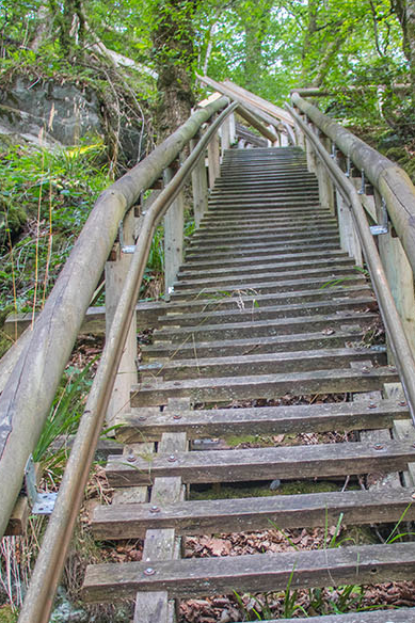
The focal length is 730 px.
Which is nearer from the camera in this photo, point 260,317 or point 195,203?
point 260,317

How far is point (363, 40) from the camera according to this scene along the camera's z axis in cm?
1800

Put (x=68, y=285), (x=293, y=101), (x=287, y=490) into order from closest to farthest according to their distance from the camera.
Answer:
(x=68, y=285), (x=287, y=490), (x=293, y=101)

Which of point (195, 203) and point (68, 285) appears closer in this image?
point (68, 285)

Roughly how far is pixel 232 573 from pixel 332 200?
5.47 m

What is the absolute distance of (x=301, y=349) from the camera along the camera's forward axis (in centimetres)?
411

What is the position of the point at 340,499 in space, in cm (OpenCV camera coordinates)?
(50, 70, 264)

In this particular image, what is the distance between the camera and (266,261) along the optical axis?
18.8 feet

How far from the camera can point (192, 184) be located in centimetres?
766

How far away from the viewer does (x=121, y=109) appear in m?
9.21

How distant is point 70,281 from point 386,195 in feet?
5.22

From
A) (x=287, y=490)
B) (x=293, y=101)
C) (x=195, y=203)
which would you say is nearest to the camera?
(x=287, y=490)

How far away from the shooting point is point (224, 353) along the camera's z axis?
4201 millimetres

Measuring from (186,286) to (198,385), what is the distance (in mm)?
1860

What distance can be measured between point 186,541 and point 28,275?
9.89 feet

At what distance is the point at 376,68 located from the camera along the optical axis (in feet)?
27.7

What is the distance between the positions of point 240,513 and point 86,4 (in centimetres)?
950

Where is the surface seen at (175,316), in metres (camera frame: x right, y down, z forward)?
(-0.19, 0.04, 4.75)

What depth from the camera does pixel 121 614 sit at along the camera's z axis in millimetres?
2762

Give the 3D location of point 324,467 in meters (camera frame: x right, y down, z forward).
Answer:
(0.47, 0.63, 2.87)

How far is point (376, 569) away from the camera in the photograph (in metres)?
2.31

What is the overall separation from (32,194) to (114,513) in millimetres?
4199

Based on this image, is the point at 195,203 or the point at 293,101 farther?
the point at 293,101
